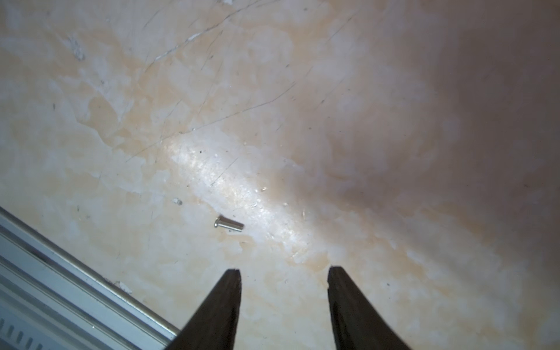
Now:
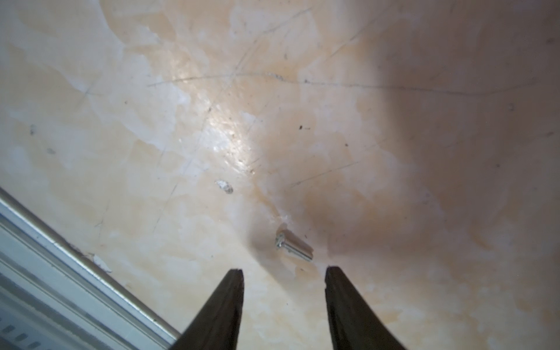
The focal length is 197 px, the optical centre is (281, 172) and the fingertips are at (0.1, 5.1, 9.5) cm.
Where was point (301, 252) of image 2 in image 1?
[234, 227]
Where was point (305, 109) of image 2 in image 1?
[198, 142]
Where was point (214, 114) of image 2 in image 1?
[158, 163]
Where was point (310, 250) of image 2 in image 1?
[241, 225]
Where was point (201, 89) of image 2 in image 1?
[149, 153]
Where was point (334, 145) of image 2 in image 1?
[221, 154]
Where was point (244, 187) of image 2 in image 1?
[187, 197]
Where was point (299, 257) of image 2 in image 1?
[237, 233]
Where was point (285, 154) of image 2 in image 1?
[200, 169]
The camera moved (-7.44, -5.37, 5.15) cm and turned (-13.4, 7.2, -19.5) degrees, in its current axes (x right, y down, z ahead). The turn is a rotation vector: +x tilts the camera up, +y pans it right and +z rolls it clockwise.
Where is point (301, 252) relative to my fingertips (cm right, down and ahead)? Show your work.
Match in image 1: (234, 227)
Lens distortion: small
With the camera's turn undone = (234, 227) rotated by (13.4, -7.2, 19.5) degrees = (201, 159)
Shift in x = 201 - 301 = -100 px
Pixels from centre = 201 - 281 = -80 px
Depth = (focal length * move right - pixels from centre * move ahead) / shift = (197 * (-7.44) - (-80) * 5.15) / (-100) = (-1465.68 - (-412)) / (-100) = -1053.68 / (-100) = 10.5 cm
Right of the camera ≈ 1.1 cm
Down from the camera ≈ 4.0 cm
Offset = (right, down, depth) - fingertips = (1.1, 4.0, 10.5) - (0.1, 5.1, 9.5) = (1.0, -1.1, 1.0) cm
Between the fingers? maybe
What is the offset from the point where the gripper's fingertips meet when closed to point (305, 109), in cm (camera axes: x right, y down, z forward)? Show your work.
Match in image 1: (198, 142)
Lens distortion: small
With the camera's turn undone = (198, 142) rotated by (13.4, -7.2, 19.5) degrees = (185, 54)
Shift in x = 185 - 305 = -120 px
Pixels from centre = 185 - 281 = -96 px
Depth = (focal length * move right - pixels from centre * move ahead) / shift = (197 * (-7.44) - (-96) * 5.15) / (-120) = (-1465.68 - (-494.4)) / (-120) = -971.28 / (-120) = 8.1 cm
Right of the camera ≈ 1.0 cm
Down from the camera ≈ -2.4 cm
Offset = (right, down, depth) - fingertips = (1.0, -2.4, 8.1) - (0.1, 5.1, 9.5) = (0.9, -7.5, -1.4) cm
Between the fingers? no
